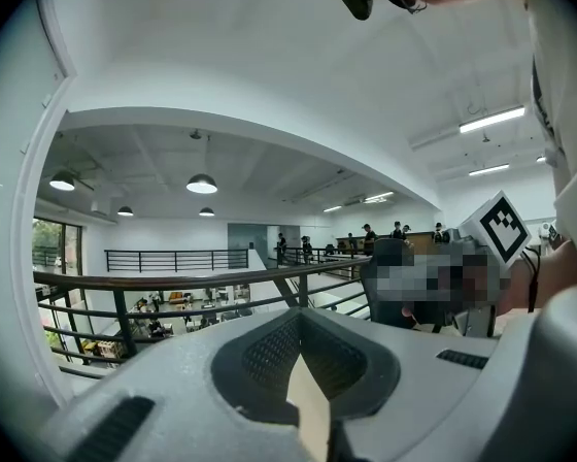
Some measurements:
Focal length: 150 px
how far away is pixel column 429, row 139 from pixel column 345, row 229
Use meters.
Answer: roughly 5.112 m
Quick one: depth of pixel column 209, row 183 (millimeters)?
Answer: roughly 2411 mm
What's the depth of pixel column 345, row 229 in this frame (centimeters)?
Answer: roughly 721.1 cm
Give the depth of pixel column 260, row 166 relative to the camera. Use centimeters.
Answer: roughly 457.1 cm
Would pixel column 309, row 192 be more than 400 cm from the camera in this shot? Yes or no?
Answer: yes
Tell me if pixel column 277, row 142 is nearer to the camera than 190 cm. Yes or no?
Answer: yes
